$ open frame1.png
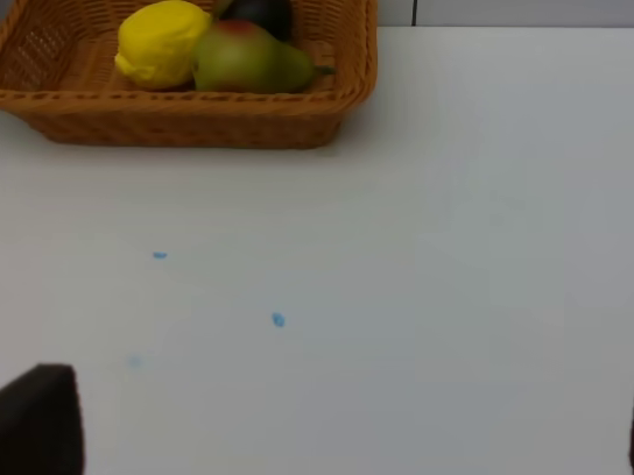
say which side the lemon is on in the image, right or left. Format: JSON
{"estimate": "left"}
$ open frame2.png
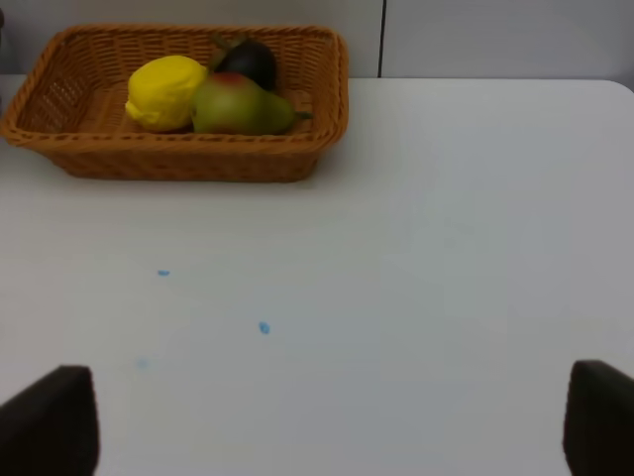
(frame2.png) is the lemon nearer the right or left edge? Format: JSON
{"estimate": "left"}
